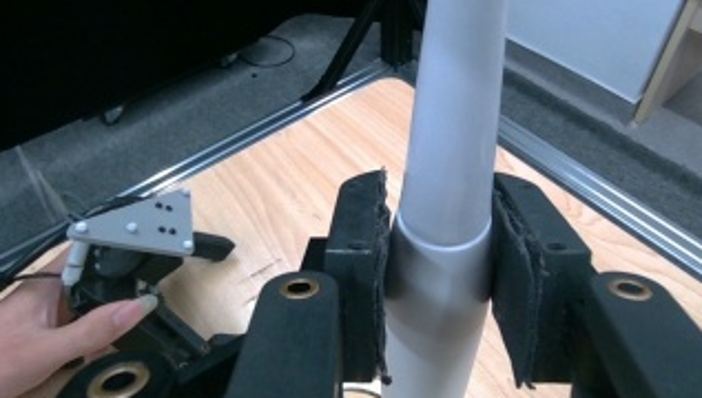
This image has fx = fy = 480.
Query: What's the camera depth reading for the tube near (457, 82) in cm? Roughly is fine.
Result: 7 centimeters
Query: Given the spot at pixel (158, 264) and the spot at pixel (605, 317), return the one farther from the camera.
Result: the spot at pixel (158, 264)
Query: Which of the spot at pixel (25, 63) or the spot at pixel (242, 100) is the shorter distance from the camera?
Result: the spot at pixel (25, 63)
Query: Where along the depth axis is the spot at pixel (556, 5), counting from the camera in cm? Roughly is fine.
Result: 137 centimeters
Query: Measure how far the spot at pixel (242, 100) and the tube near (457, 82) are from each other. [cm] Roughly is fine.
Result: 159 centimeters
Query: Guess how far the spot at pixel (596, 45) is from the lens. [cm] Roughly is fine.
Result: 134 centimeters
